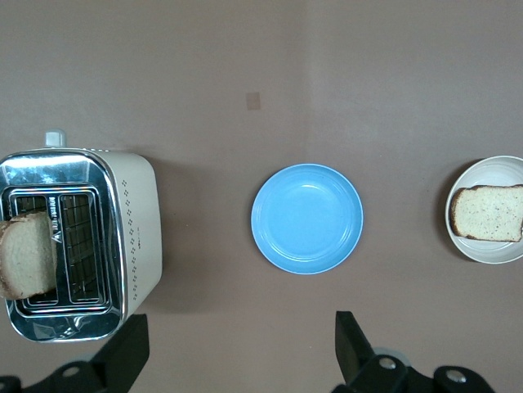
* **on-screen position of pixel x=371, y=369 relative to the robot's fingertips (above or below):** Below
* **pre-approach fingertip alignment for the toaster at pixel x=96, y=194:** Left by 20 centimetres, up by 5 centimetres
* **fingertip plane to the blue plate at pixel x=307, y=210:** 41 centimetres
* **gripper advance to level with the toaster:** 23 centimetres
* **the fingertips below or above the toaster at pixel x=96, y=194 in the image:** Below
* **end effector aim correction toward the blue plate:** Right by 9 centimetres, up by 1 centimetre
